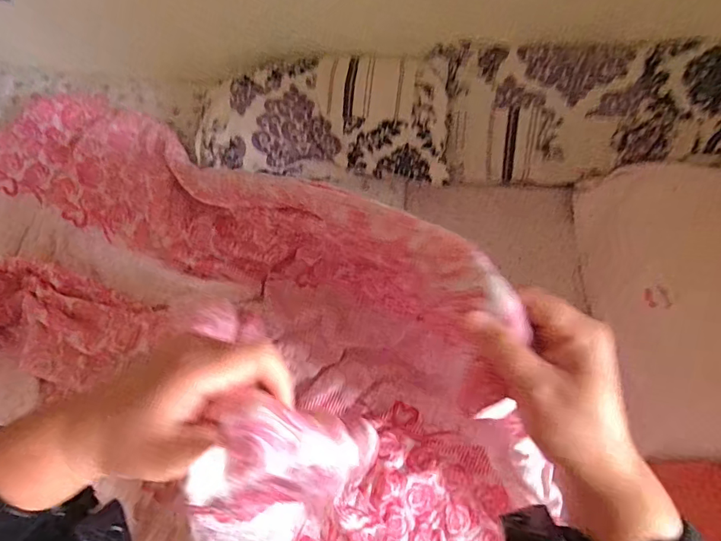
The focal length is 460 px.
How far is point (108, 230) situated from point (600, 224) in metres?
1.069

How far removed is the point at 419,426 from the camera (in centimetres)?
85.0

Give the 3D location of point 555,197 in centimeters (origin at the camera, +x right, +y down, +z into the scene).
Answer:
(43.4, -16.4, 108.1)

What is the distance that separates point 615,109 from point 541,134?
144 mm

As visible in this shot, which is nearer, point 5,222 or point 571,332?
point 571,332

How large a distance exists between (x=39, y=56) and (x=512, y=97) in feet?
4.153

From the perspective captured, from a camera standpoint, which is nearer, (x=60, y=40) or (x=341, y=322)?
(x=341, y=322)

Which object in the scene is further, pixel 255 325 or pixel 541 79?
pixel 541 79

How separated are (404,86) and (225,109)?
390mm

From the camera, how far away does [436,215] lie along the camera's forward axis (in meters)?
1.128

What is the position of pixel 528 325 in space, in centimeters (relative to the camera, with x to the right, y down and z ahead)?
(9.7, 3.2, 28.0)

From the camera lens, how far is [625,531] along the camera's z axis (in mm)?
252

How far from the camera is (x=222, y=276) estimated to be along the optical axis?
963mm

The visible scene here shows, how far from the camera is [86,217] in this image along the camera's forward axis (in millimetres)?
966

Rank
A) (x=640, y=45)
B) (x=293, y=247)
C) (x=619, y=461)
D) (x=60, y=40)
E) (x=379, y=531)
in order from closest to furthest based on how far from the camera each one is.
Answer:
(x=619, y=461) → (x=379, y=531) → (x=293, y=247) → (x=640, y=45) → (x=60, y=40)

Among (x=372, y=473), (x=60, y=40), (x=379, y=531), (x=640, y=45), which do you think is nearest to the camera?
(x=379, y=531)

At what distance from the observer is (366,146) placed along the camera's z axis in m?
1.026

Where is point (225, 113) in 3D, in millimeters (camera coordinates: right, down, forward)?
(-297, -342, 992)

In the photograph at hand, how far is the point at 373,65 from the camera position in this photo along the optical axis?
1025 millimetres

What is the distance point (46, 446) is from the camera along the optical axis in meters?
0.229

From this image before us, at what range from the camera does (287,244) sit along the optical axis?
913 millimetres

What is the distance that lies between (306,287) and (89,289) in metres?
0.421

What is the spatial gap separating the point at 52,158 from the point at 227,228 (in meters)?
0.464
